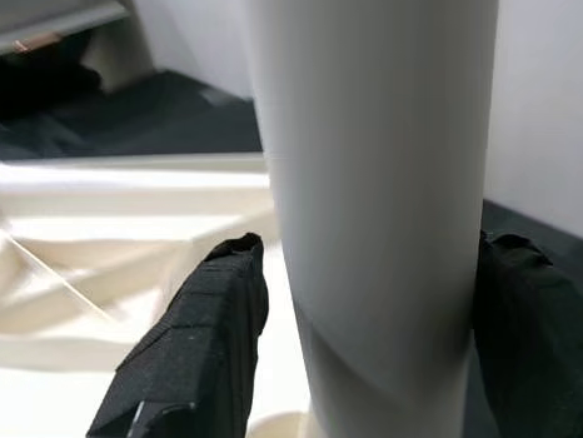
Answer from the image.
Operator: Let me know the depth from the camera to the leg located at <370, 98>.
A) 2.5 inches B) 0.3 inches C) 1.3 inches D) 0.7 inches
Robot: A) 2.5 inches
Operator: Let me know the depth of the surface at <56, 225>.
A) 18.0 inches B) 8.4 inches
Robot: A) 18.0 inches
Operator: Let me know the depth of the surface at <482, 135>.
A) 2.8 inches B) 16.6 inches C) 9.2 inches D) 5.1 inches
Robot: A) 2.8 inches
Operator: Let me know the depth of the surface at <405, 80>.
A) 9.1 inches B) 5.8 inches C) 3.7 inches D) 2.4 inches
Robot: D) 2.4 inches
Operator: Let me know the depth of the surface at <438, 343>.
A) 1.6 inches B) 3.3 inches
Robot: B) 3.3 inches
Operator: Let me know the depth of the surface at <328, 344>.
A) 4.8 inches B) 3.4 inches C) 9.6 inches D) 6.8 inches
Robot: B) 3.4 inches
